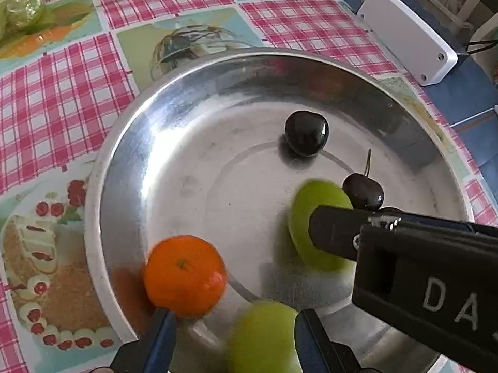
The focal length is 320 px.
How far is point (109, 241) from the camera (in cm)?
14.6
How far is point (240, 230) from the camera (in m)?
0.184
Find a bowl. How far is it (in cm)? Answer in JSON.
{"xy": [196, 157], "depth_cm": 19.4}
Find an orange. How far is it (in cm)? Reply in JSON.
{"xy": [184, 272], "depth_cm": 13.9}
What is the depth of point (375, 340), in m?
0.170
